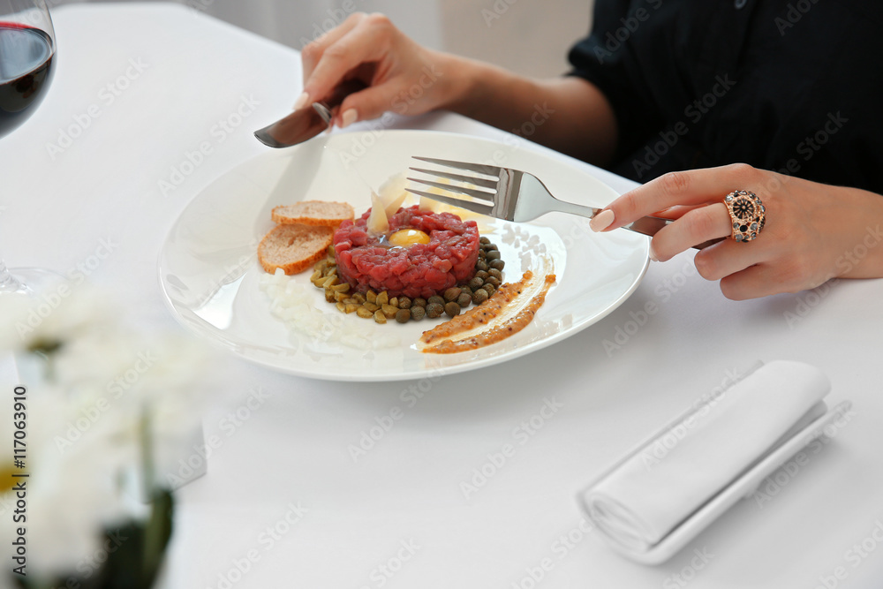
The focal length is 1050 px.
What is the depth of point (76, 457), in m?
0.332
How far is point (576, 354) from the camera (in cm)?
55.8
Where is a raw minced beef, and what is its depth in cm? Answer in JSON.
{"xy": [410, 260], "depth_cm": 60.2}
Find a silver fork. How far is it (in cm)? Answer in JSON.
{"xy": [512, 195], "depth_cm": 60.1}
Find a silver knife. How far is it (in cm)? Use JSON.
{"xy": [307, 118], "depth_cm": 73.0}
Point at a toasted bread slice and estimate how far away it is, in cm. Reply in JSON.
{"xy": [313, 213], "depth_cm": 66.2}
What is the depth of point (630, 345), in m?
0.560
